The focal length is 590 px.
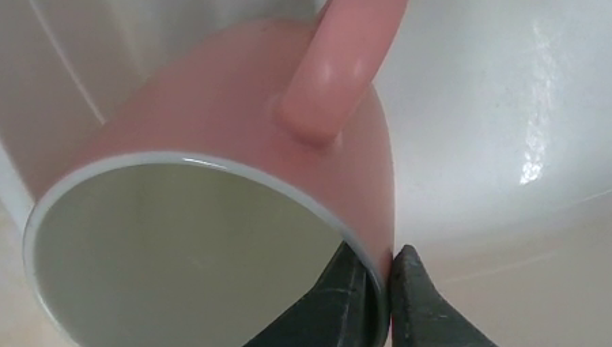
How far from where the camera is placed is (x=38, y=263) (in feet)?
0.44

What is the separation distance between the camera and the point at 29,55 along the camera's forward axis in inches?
6.65

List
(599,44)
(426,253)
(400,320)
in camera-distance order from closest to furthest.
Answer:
(400,320)
(599,44)
(426,253)

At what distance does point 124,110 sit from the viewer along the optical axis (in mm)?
136

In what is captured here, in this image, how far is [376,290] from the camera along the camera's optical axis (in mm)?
123

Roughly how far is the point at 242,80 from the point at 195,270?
0.07 meters

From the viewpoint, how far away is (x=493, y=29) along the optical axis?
0.21m

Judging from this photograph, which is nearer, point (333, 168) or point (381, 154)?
point (333, 168)

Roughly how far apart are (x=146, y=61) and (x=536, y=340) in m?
0.17

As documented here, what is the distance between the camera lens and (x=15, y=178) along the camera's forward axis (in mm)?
154

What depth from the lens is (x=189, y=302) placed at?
17.0cm

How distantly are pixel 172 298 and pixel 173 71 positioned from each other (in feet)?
0.21

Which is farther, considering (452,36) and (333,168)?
(452,36)

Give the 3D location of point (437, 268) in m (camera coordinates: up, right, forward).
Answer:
(-0.040, 0.056, 0.243)

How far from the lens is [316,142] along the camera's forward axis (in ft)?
0.39

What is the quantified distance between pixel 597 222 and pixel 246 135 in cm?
17.9

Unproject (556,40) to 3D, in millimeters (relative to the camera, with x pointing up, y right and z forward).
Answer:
(51, 95, 213)

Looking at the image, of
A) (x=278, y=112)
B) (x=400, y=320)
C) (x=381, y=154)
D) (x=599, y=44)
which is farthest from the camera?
(x=599, y=44)

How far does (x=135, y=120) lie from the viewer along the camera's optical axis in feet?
0.42

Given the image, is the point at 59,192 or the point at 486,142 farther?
the point at 486,142

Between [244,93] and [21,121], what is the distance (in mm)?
67

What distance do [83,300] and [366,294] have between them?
0.241ft

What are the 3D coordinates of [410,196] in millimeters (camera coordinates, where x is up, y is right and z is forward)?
(-9, 43, 238)
